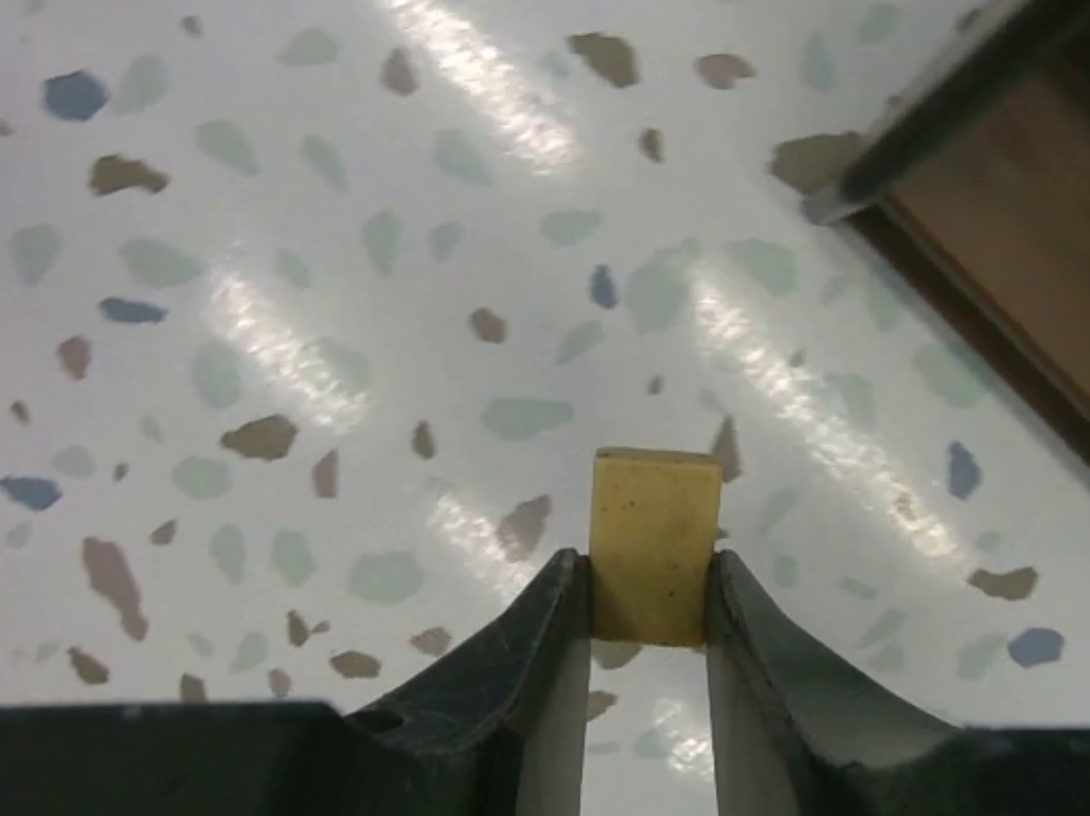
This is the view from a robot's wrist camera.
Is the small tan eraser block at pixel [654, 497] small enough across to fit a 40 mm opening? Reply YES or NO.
YES.

